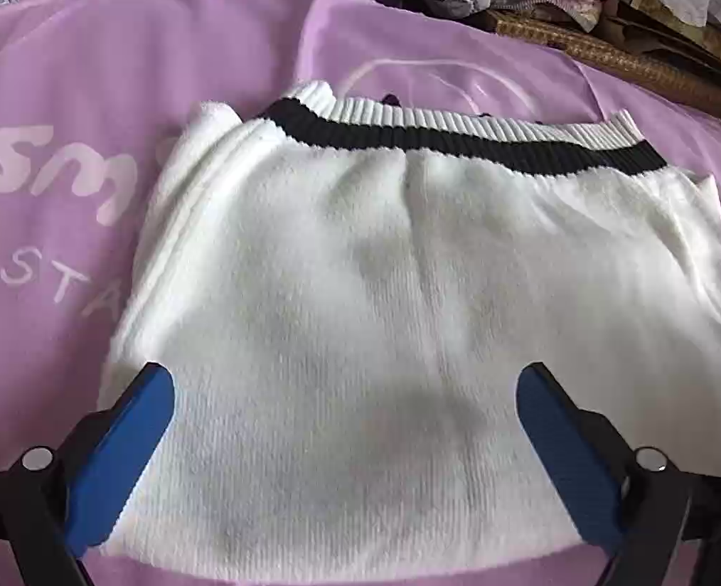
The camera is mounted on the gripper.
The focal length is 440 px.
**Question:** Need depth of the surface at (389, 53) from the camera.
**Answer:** Around 30 centimeters.

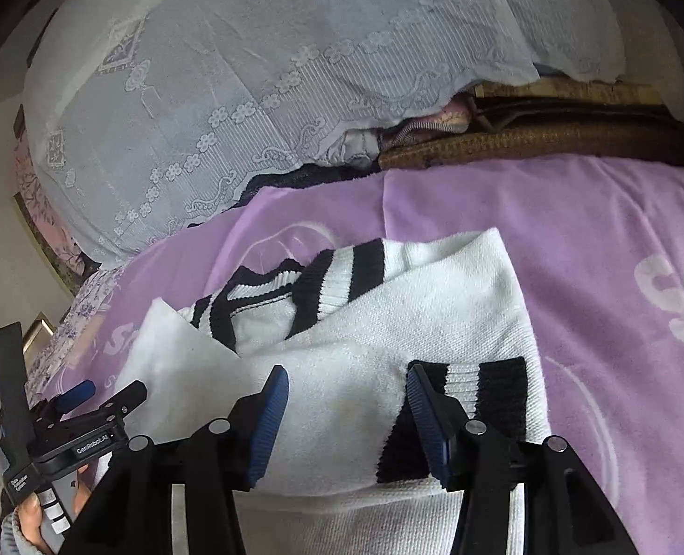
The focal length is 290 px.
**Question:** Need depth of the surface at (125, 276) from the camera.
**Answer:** Around 58 centimeters.

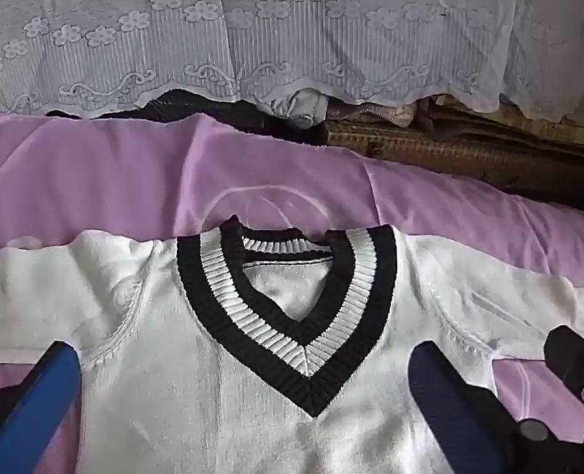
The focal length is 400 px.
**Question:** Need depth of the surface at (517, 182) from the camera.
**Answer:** Around 71 centimeters.

